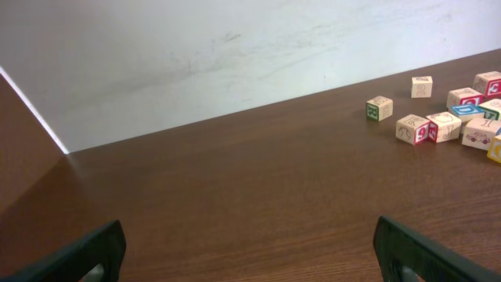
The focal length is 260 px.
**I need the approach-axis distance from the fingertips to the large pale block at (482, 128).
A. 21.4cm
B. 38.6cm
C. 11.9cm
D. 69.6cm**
A

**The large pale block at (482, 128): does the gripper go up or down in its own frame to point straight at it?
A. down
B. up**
A

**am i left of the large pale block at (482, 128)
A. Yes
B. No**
A

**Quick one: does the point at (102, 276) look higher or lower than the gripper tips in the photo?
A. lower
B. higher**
A

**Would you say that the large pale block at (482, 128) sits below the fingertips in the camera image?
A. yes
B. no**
B

